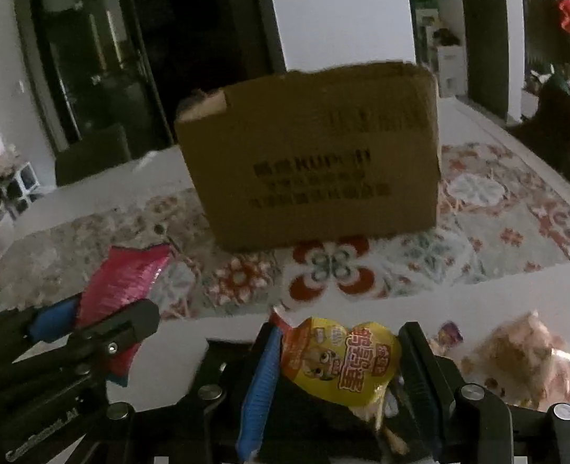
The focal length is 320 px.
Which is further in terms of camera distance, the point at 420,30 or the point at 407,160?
the point at 420,30

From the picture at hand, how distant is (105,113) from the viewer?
165.9cm

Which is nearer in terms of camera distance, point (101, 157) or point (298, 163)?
point (298, 163)

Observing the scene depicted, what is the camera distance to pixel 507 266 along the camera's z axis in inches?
9.22

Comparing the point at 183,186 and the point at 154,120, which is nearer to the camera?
the point at 183,186

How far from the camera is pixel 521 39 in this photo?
1631 millimetres

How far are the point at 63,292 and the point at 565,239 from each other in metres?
0.63

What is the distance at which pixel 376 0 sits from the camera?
1.11 m

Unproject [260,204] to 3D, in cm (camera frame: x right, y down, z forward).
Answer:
(-2.4, -2.6, 30.6)

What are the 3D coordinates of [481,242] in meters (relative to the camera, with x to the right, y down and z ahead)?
(0.185, 0.009, 0.268)

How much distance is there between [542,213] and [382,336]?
29.8 centimetres

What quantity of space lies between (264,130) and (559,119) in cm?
62.7

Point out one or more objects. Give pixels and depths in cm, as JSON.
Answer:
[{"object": "box", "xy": [315, 158], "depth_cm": 26.8}, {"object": "small purple candy", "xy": [450, 332], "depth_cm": 18.8}, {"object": "yellow snack pouch", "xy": [341, 365], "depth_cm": 10.3}]

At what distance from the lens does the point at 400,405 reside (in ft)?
0.55

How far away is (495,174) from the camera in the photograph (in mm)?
354

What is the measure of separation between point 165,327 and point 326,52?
1.37 m

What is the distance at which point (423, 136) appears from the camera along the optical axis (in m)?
0.24

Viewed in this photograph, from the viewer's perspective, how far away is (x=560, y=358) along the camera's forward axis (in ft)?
0.41
